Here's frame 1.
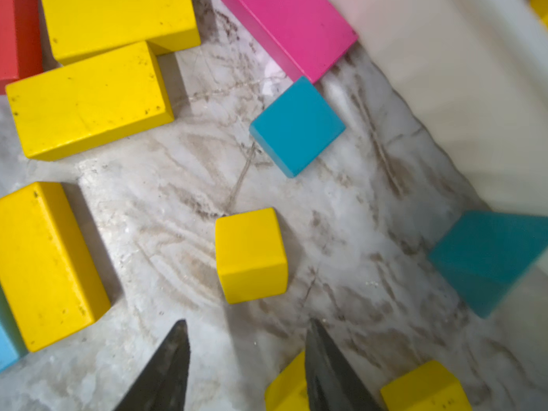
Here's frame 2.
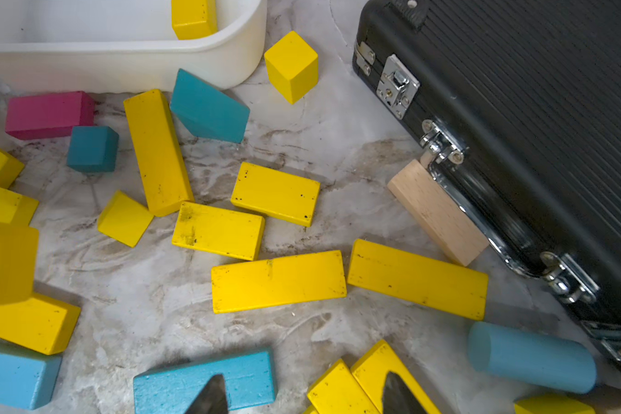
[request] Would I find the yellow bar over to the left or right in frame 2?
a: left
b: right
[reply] b
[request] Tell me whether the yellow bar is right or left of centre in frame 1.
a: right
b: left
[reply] b
